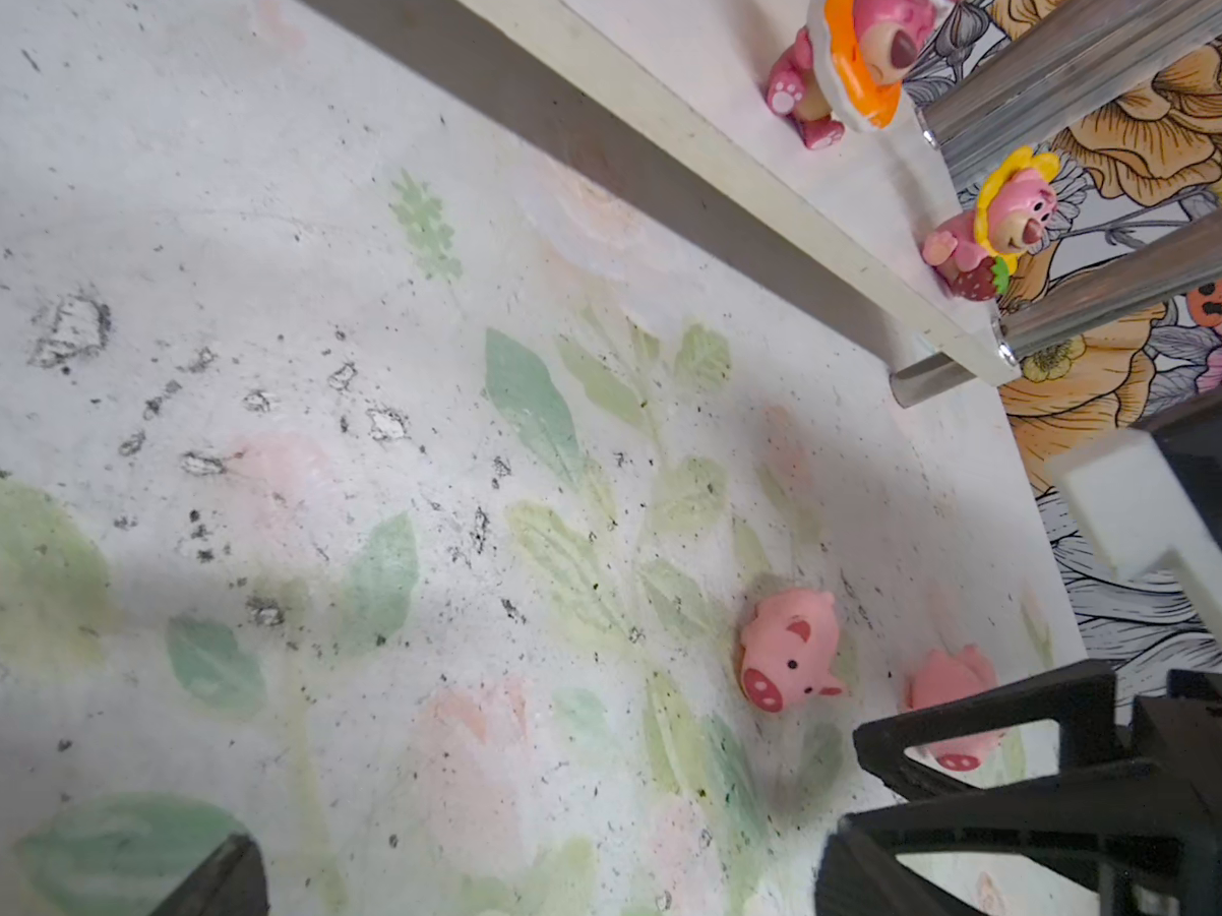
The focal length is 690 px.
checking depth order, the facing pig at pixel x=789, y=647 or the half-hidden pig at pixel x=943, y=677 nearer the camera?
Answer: The facing pig sits closer.
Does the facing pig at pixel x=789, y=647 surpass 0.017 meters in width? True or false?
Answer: True
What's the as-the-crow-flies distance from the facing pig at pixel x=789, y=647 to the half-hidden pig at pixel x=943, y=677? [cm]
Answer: Approximately 13 centimeters.
